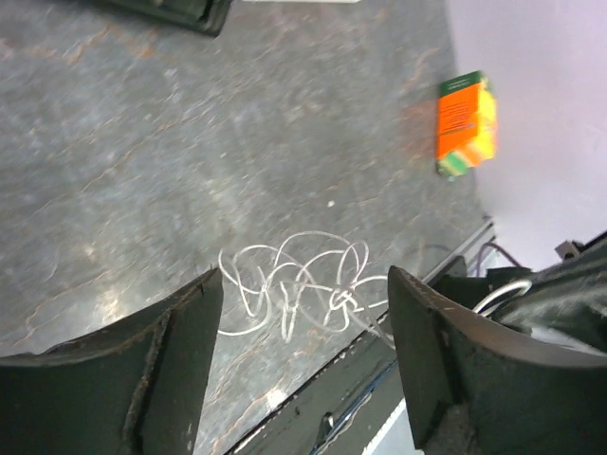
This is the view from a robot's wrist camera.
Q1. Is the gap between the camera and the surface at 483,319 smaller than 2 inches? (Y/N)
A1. N

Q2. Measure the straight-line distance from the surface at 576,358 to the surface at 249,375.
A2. 11.0 inches

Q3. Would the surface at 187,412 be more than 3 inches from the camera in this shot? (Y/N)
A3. Y

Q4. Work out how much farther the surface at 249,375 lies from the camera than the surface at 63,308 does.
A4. 3.6 inches

